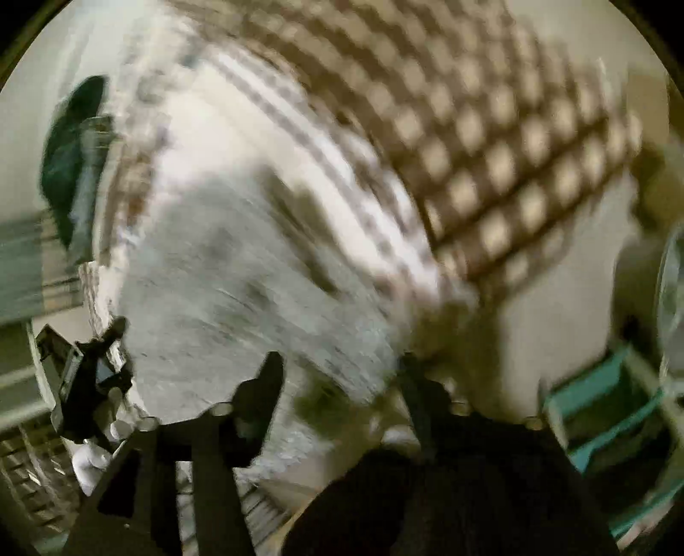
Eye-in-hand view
In three-dimensional space, how far apart are point (403, 214) and point (515, 97)? Use inches. Tell me briefly. It comes to 4.7 inches.
From where this photo was taken, how far away is point (480, 235)? Use inches. Tell me briefly. About 6.0 inches from the camera.
More than 1.8 inches between the camera and point (515, 97)? yes
From where this photo was taken, how far away is point (403, 214)? Use inches. Tell me briefly. Its depth is about 6.7 inches.
